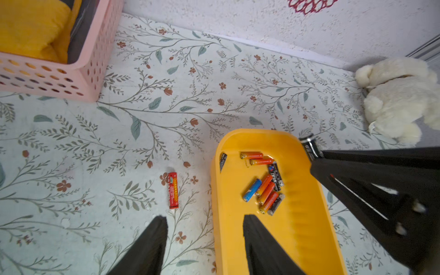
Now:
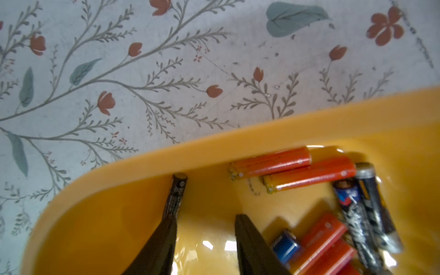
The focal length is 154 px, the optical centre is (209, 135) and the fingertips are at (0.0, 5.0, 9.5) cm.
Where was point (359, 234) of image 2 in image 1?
[275, 180]
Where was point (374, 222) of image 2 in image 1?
[278, 178]
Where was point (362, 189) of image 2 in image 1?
[274, 167]
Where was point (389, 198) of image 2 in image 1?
[280, 170]
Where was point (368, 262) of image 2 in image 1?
[278, 190]
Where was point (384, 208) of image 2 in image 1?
[279, 173]
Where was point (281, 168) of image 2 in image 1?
[255, 157]
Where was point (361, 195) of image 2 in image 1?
[274, 168]
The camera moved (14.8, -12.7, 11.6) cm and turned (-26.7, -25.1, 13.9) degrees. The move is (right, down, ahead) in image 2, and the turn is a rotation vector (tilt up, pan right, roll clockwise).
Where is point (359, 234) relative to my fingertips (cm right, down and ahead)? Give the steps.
Match in image 1: (275, 180)
Lens distortion: small
Without the rotation = (275, 180) rotated by (26.7, 25.1, -13.9) degrees = (385, 74)
Parallax in y = 74 - 234 = -160 px
Pixels from centre = 74 - 135 = -61 px
Depth = (focal length * move down - pixels from centre * move ahead) / parallax = (154 * (-12.7) - (-61) * 11.6) / (-160) = (-1955.8 - (-707.6)) / (-160) = -1248.2 / (-160) = 7.8 cm
Right of the camera: about 7.6 cm
Down from the camera: about 4.7 cm
Offset = (right, down, depth) - fingertips = (7.6, 4.7, 7.8) - (0.0, 5.0, 9.5) = (7.6, -0.3, -1.7) cm
Would the fingertips close on that exact spot? no
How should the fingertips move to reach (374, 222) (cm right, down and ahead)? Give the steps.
Match in image 1: (278, 178)
Lens distortion: small
Without the rotation = (278, 178) rotated by (26.7, 25.1, -13.9) degrees = (392, 70)
Parallax in y = 70 - 222 = -152 px
Pixels from centre = 70 - 135 = -65 px
Depth = (focal length * move down - pixels from centre * move ahead) / parallax = (154 * (-12.7) - (-65) * 11.6) / (-152) = (-1955.8 - (-754)) / (-152) = -1201.8 / (-152) = 7.9 cm
Right of the camera: about 8.4 cm
Down from the camera: about 4.2 cm
Offset = (right, down, depth) - fingertips = (8.4, 4.2, 7.9) - (0.0, 5.0, 9.5) = (8.4, -0.8, -1.6) cm
Would the fingertips close on that exact spot? no
